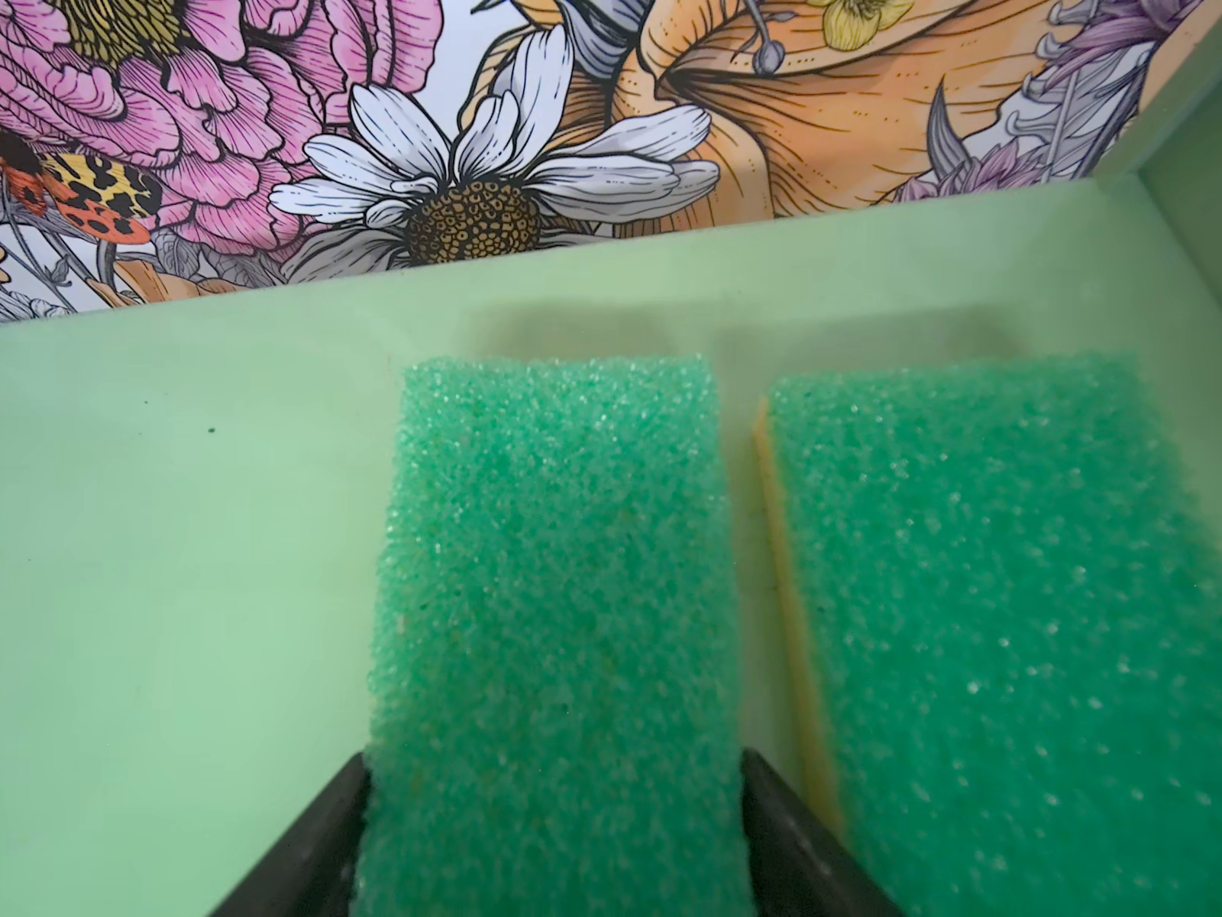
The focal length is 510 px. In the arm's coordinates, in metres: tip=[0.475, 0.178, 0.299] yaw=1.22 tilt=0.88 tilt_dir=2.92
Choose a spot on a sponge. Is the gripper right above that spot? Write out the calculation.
Sponge: pixel (1049, 720)
Spot straight below the gripper: (555, 773)
Gap right in the image ~ 0.081 m
Gap up in the image ~ 0.009 m
Image right, in the arm's axes = (cos(yaw), sin(yaw)) = (cos(1.22), sin(1.22)) = (0.344, 0.939)
Image up, in the arm's axes = (-sin(yaw), cos(yaw)) = (-0.939, 0.344)
Move = gap right * image right + gap up * image up = 0.081 * (0.344, 0.939) + 0.009 * (-0.939, 0.344) = (0.019, 0.079) m
New position = tip + move = (0.475, 0.178) + (0.019, 0.079) = (0.494, 0.257) m
Length of the move = sqrt(0.019**2 + 0.079**2) = 0.081 m
Lined up (within 0.02 m)? 0.081 >= 0.02, so no
